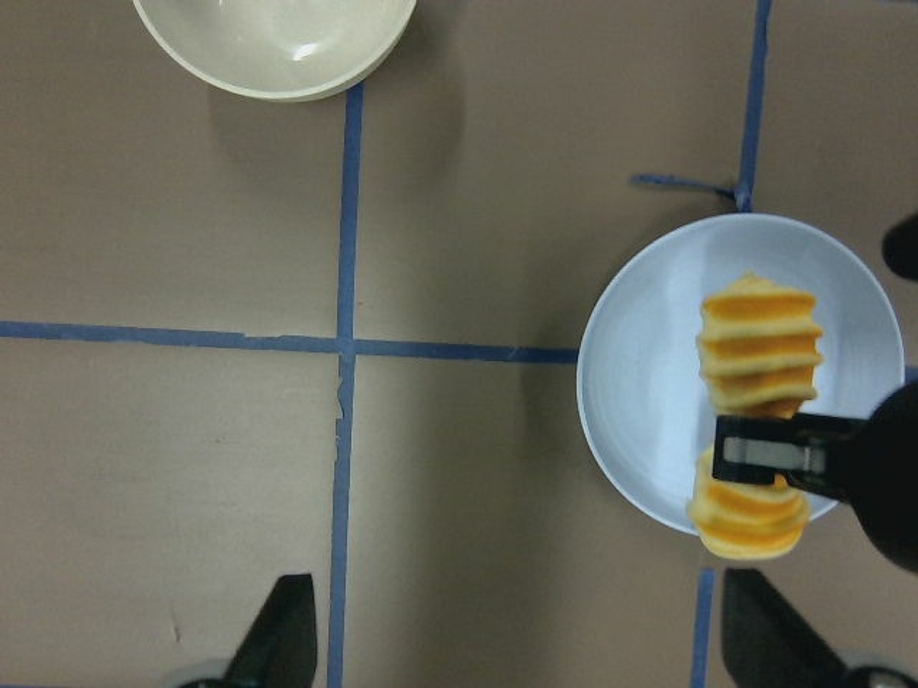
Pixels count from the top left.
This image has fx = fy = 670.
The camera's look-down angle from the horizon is 85 deg.
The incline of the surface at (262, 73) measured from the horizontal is 58 deg.
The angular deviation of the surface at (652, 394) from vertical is 87 deg.
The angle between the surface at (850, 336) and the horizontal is 42 deg.
